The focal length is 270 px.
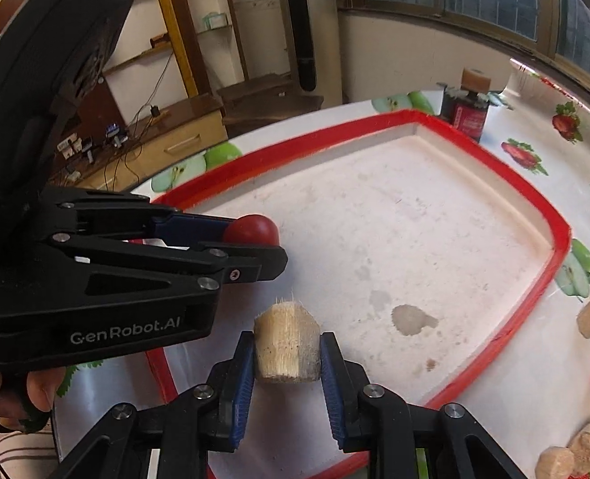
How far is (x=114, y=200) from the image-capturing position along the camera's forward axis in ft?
0.425

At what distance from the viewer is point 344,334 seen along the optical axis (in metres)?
0.141

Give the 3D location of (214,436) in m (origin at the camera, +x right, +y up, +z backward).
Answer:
(-0.022, -0.053, -0.058)

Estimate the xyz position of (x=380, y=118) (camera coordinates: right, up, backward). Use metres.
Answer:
(0.084, 0.122, -0.245)

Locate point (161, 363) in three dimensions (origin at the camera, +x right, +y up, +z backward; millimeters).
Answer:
(-67, -61, -116)

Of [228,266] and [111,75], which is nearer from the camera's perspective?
[228,266]

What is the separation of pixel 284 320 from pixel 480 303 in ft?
0.425

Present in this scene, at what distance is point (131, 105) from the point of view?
151.6 cm

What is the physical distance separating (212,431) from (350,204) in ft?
0.580

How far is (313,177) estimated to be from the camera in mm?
230

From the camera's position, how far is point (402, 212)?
195 millimetres

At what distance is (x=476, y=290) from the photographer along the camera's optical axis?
0.148m

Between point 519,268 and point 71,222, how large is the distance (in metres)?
0.270

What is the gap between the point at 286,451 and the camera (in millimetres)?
103

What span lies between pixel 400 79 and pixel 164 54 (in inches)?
60.83

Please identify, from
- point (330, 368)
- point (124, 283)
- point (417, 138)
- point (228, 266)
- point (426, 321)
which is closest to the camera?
point (124, 283)

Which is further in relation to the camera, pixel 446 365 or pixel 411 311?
pixel 411 311

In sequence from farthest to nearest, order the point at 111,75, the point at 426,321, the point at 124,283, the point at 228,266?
the point at 111,75 > the point at 426,321 > the point at 228,266 > the point at 124,283

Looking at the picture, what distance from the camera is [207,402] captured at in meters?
0.067

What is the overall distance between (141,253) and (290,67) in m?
2.014

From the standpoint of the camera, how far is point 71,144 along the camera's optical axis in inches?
53.80

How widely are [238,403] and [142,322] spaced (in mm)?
37
